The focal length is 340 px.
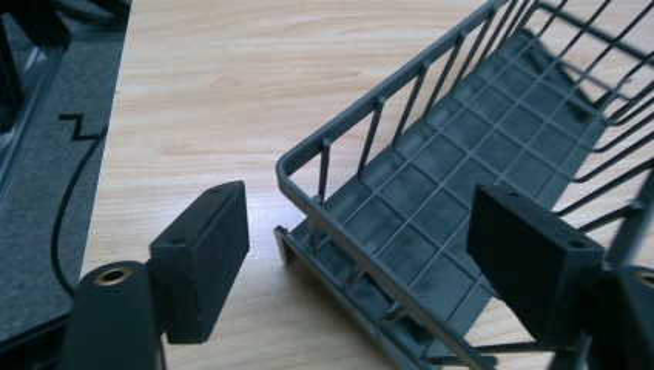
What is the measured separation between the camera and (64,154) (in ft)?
3.060

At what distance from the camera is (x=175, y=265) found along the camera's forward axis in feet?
0.219

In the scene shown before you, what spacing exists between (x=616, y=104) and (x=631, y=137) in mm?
32

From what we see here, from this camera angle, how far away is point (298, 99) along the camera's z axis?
247mm

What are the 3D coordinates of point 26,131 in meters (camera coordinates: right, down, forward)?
(-0.863, -0.154, 0.955)

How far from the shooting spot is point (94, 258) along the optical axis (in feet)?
0.604

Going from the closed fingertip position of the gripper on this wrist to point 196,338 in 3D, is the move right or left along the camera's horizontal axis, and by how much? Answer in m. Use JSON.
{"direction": "left", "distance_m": 0.037}

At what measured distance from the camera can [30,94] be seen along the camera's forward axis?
39.66 inches

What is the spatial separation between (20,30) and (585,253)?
162.3 cm

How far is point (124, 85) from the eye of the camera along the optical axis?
24.1 cm

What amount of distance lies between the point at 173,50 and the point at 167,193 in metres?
0.128

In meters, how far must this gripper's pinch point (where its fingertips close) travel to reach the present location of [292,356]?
0.101

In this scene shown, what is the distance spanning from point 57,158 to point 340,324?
1076 mm

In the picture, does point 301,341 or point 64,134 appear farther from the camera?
point 64,134

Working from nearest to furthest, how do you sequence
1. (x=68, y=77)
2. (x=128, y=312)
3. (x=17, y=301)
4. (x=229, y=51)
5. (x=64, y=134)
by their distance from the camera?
(x=128, y=312) < (x=229, y=51) < (x=17, y=301) < (x=64, y=134) < (x=68, y=77)

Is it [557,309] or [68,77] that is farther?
[68,77]

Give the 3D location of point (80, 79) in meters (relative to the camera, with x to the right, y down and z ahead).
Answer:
(-0.791, -0.341, 1.066)

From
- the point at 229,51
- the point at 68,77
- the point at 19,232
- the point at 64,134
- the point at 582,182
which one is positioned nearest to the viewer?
the point at 582,182

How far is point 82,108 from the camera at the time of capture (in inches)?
39.83

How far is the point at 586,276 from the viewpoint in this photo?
0.217 feet

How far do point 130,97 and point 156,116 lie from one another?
2.7 cm

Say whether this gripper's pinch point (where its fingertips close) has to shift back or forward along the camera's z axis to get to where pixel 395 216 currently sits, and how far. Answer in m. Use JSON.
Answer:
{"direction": "forward", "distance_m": 0.070}

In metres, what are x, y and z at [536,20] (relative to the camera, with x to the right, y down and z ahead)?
(0.197, -0.156, 0.314)

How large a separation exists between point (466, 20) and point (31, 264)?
1.034m

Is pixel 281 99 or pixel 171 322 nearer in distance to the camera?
pixel 171 322

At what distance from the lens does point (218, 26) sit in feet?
0.914

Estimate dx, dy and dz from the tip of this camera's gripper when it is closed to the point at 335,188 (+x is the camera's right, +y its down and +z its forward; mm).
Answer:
(-4, -5, 101)
